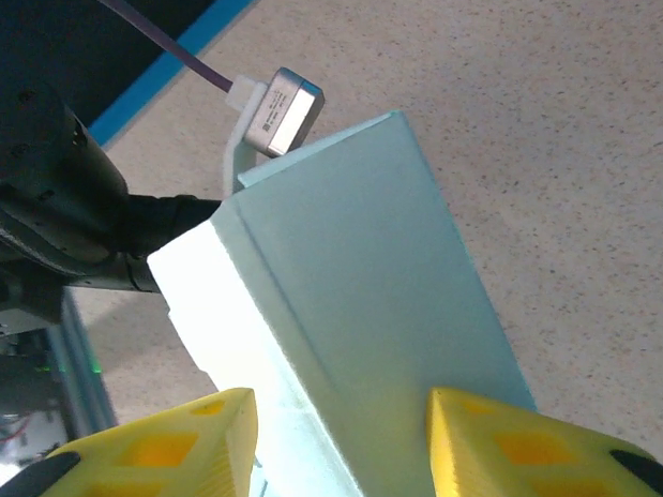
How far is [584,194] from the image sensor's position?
0.324 metres

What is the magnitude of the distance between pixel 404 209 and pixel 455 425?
4.6 cm

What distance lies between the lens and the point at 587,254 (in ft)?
1.015

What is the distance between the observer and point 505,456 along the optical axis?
0.205 ft

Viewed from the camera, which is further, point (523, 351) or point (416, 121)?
point (416, 121)

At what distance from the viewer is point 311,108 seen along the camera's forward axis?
0.675ft

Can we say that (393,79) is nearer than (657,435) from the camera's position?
No

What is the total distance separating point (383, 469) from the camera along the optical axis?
86 millimetres

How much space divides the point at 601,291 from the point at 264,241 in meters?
0.301

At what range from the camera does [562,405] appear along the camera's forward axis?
0.284m

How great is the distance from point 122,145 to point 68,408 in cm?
33.8

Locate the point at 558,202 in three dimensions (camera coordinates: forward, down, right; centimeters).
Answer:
(32.9, -3.6, 18.0)

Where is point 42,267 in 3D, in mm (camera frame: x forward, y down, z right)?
(228, 10, -158)

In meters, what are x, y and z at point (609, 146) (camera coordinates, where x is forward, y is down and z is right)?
(0.329, -0.081, 0.221)

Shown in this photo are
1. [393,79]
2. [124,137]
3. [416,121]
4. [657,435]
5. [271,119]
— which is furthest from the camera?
[124,137]

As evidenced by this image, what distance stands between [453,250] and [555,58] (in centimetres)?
36.3

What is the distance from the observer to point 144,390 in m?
0.422

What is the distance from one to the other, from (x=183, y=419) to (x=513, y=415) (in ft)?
0.194

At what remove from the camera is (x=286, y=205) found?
0.085 m

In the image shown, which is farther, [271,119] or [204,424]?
[271,119]

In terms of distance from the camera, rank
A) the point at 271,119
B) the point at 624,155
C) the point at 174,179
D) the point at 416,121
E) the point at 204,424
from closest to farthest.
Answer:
the point at 204,424
the point at 271,119
the point at 624,155
the point at 416,121
the point at 174,179

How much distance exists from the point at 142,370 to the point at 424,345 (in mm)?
415

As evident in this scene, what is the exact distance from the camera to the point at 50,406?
0.453 meters
